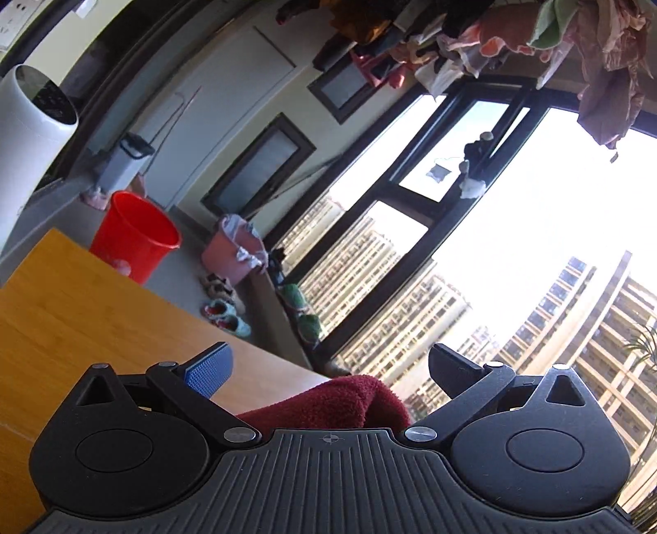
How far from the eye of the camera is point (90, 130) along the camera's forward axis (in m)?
1.002

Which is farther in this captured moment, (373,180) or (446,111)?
(373,180)

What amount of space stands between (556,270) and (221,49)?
246.4 centimetres

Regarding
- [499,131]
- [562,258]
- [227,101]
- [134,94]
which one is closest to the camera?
[562,258]

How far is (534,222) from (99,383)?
1509 mm

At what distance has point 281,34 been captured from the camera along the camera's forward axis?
5.966ft

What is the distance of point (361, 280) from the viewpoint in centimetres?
173.0

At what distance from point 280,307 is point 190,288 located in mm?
556

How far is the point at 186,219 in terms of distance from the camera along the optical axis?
223.7 centimetres

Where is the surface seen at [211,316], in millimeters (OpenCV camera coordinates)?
(-587, 233, 1465)

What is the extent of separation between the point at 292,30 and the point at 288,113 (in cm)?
71.6

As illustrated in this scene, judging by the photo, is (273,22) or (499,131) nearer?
(499,131)

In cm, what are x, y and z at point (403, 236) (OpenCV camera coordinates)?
(42.2, -18.8, 169.2)

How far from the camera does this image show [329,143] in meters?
2.434

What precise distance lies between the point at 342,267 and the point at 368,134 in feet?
4.244

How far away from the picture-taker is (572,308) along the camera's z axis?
902 millimetres

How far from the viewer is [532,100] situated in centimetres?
129.6

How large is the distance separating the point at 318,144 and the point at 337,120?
265mm

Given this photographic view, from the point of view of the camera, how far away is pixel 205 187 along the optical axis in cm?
223.6

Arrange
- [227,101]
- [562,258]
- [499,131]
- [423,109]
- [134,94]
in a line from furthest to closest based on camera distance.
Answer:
[423,109] → [227,101] → [134,94] → [499,131] → [562,258]

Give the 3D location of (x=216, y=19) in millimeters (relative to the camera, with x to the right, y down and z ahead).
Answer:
(-807, -1820, 1552)

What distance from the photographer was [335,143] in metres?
2.447

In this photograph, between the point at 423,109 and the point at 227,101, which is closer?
the point at 227,101
